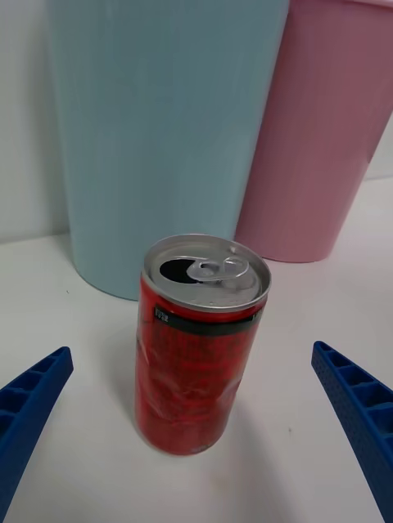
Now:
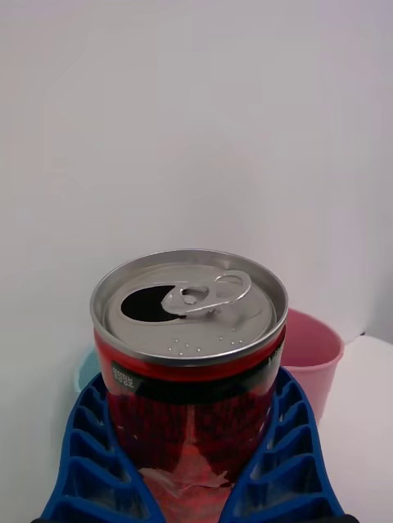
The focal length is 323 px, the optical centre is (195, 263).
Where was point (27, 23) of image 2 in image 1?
out of view
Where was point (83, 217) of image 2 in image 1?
out of view
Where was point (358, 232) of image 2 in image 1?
out of view
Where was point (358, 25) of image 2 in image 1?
out of view
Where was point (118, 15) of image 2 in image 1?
out of view
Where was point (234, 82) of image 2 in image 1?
out of view
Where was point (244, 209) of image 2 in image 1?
out of view
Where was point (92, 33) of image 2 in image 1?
out of view
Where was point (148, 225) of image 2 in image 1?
out of view
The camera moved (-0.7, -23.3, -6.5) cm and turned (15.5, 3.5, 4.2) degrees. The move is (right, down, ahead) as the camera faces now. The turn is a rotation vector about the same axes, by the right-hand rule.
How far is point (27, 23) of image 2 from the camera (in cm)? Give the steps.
Same point in image 1: out of view, so can't triangulate
Estimated depth ≈ 23.3 cm
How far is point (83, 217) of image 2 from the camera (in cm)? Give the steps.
Same point in image 1: out of view, so can't triangulate
Estimated depth ≈ 30.2 cm
